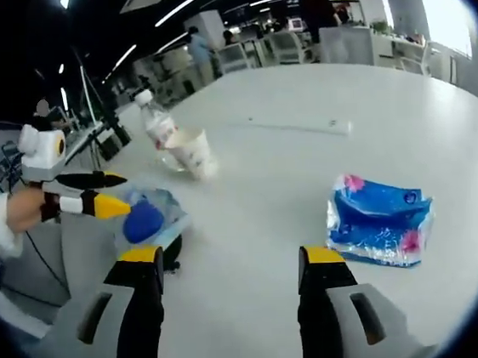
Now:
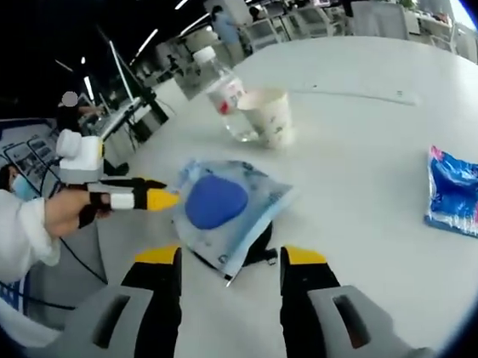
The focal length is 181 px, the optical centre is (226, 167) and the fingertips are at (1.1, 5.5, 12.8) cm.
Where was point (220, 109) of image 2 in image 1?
[156, 144]
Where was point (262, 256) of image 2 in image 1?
[169, 267]
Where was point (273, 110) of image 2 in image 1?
[192, 148]
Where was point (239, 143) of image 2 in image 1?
[173, 172]
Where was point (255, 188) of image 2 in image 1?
[168, 213]
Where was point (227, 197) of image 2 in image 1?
[147, 219]
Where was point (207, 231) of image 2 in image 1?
[133, 245]
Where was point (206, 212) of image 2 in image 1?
[135, 229]
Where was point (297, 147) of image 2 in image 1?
[215, 179]
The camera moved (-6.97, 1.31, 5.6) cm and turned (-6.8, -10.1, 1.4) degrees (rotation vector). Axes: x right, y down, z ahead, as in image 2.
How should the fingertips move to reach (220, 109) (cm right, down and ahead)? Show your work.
In image 1: (156, 144)
Lens distortion: too large to triangulate
Depth ≈ 28.1 cm
Right of the camera ≈ -0.9 cm
Down from the camera ≈ -9.5 cm
From the fingertips = (right, down, depth) - fingertips = (-0.9, -9.5, 28.1) - (1.1, 5.5, 12.8) = (-2.0, -15.0, 15.3) cm
Would the fingertips close on that exact spot? no
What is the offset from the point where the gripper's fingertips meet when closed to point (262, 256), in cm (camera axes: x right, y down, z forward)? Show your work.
In image 1: (169, 267)
Lens distortion: too large to triangulate
Depth ≈ 16.3 cm
Right of the camera ≈ 3.6 cm
Down from the camera ≈ 8.9 cm
From the fingertips = (right, down, depth) - fingertips = (3.6, 8.9, 16.3) - (1.1, 5.5, 12.8) = (2.5, 3.4, 3.5) cm
Would the fingertips close on that exact spot? no
